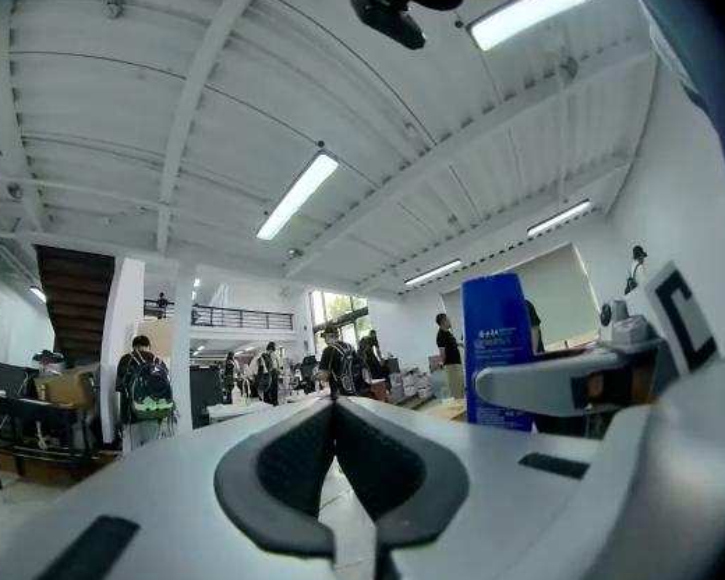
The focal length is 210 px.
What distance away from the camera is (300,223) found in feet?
8.007

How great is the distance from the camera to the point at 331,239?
2561 millimetres

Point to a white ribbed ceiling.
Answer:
(141, 74)

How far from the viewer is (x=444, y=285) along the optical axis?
5.159 m

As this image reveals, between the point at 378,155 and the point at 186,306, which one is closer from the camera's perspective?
the point at 378,155

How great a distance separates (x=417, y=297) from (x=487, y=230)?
8.927 ft

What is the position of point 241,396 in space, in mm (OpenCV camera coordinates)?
(-1411, 1283, 2071)

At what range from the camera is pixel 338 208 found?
2331 mm

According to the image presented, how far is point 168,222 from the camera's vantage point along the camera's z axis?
1.572 metres

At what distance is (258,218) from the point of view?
216.2cm

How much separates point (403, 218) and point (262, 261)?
7.164ft

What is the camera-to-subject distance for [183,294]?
1.995 meters

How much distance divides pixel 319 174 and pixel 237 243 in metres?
1.687

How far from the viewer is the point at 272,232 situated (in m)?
1.967

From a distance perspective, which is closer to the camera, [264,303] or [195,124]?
[195,124]

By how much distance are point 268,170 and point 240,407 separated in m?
2.520

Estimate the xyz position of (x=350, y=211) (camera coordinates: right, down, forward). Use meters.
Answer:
(-0.125, -0.920, 2.374)

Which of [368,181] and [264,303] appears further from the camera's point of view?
[264,303]
